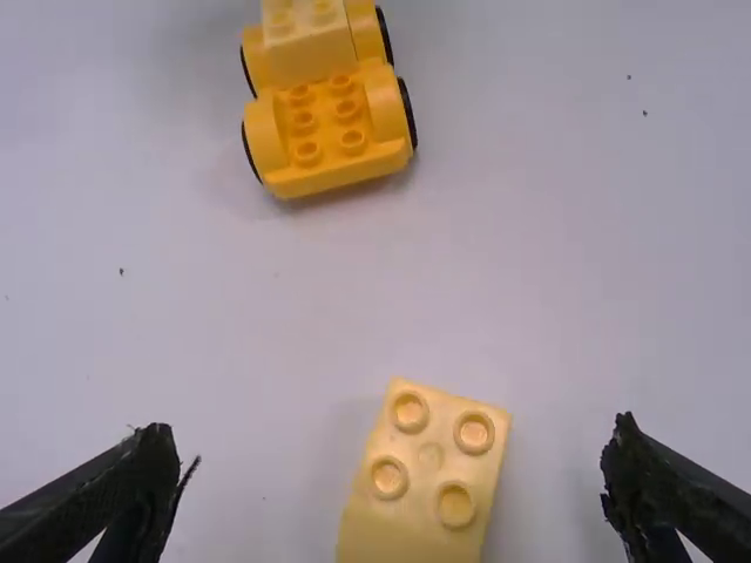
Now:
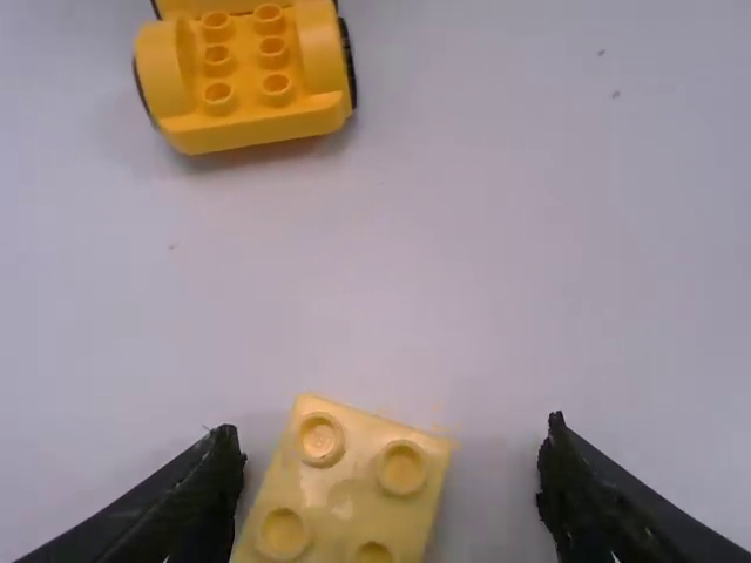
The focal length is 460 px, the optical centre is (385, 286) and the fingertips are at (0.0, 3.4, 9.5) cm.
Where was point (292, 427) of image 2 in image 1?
[387, 402]
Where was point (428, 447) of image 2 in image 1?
[494, 415]
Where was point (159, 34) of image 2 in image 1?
[261, 107]
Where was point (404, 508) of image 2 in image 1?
[477, 460]
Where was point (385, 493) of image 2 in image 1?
[461, 449]
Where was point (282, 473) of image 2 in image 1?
[381, 436]
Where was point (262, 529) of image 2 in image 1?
[370, 476]
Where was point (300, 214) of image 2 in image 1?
[377, 240]
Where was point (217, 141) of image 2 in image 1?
[308, 187]
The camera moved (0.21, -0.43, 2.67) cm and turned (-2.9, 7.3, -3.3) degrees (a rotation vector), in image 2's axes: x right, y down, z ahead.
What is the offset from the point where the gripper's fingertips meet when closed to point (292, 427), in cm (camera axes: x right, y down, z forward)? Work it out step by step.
Same point in image 1: (387, 402)
Lens distortion: small
Corrected for the turn = (387, 402) rotated by (2.9, -7.3, 3.3) degrees = (322, 377)
Disparity in y = 377 − 427 = -50 px
Pixels from centre = 377 − 286 = 91 px
Depth = (focal length × move down − pixels from centre × move ahead) / disparity = (460 × (-0.43) − 91 × 2.67) / (-50) = (-197.8 − 242.97) / (-50) = -440.77 / (-50) = 8.8 cm
Right of the camera = (x − centre x) × depth / focal length = (292 − 385) × 8.8 / 460 = -1.8 cm
Down from the camera = (y − centre y) × depth / focal length = (427 − 286) × 8.8 / 460 = 2.7 cm
Offset = (right, down, depth) − fingertips = (-1.8, 2.7, 8.8) − (0.0, 3.4, 9.5) = (-1.8, -0.7, -0.7) cm
Is that point where the fingertips would close? yes
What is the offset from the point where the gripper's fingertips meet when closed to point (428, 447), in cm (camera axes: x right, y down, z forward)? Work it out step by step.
Same point in image 1: (494, 415)
Lens distortion: small
Corrected for the turn = (494, 415) rotated by (2.9, -7.3, 3.3) degrees = (426, 392)
Disparity in y = 392 − 447 = -55 px
Pixels from centre = 392 − 286 = 106 px
Depth = (focal length × move down − pixels from centre × move ahead) / disparity = (460 × (-0.43) − 106 × 2.67) / (-55) = (-197.8 − 283.02) / (-55) = -480.82 / (-55) = 8.7 cm
Right of the camera = (x − centre x) × depth / focal length = (428 − 385) × 8.7 / 460 = 0.8 cm
Down from the camera = (y − centre y) × depth / focal length = (447 − 286) × 8.7 / 460 = 3.0 cm
Offset = (right, down, depth) − fingertips = (0.8, 3.0, 8.7) − (0.0, 3.4, 9.5) = (0.8, -0.4, -0.8) cm
Is that point where the fingertips would close? yes
